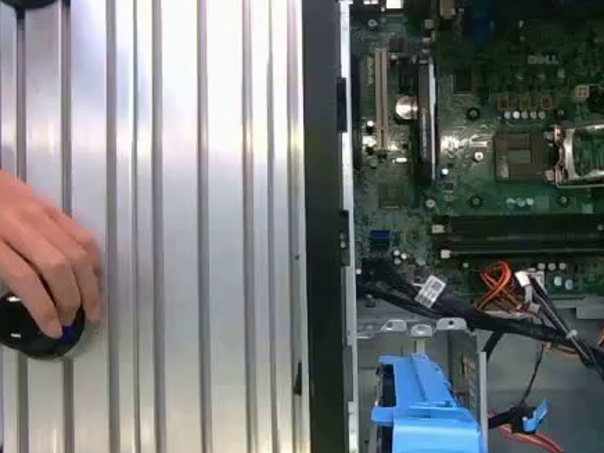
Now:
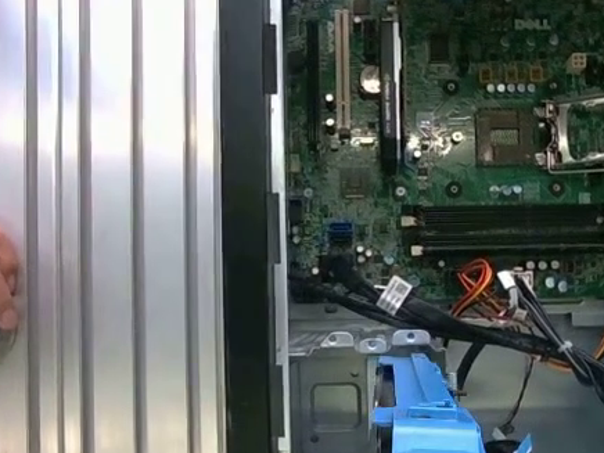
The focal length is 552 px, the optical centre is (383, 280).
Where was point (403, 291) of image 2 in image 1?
[438, 288]
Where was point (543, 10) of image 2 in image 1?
[552, 47]
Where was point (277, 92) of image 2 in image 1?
[347, 131]
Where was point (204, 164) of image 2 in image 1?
[260, 179]
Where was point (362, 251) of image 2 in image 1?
[398, 254]
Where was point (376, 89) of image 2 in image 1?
[409, 116]
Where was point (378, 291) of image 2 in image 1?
[416, 288]
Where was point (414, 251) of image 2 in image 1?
[444, 254]
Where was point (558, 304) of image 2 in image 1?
[566, 299]
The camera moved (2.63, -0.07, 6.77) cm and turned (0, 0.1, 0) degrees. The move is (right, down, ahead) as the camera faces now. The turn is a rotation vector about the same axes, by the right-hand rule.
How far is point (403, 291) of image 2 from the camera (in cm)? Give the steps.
Match in image 1: (438, 288)
Lens distortion: small
Without the rotation = (438, 288) rotated by (0, -0.1, 0) degrees = (437, 288)
Parallax in x = 437 − 403 = 34 px
Pixels from centre = 437 − 383 = 54 px
Depth = (focal length × move right − pixels from centre × move ahead) ÷ parallax = (552 × 2.63 − 54 × 6.77) ÷ 34 = (1451.76 − 365.58) ÷ 34 = 1086.18 ÷ 34 = 31.9 cm
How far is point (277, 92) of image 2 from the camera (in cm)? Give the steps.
Match in image 1: (347, 131)
Lens distortion: small
Without the rotation = (347, 131) rotated by (0, -0.1, 0) degrees = (346, 131)
Parallax in x = 346 − 277 = 69 px
Pixels from centre = 346 − 383 = -37 px
Depth = (focal length × move right − pixels from centre × move ahead) ÷ parallax = (552 × 2.63 − (-37) × 6.77) ÷ 69 = (1451.76 − (-250.49)) ÷ 69 = 1702.25 ÷ 69 = 24.7 cm
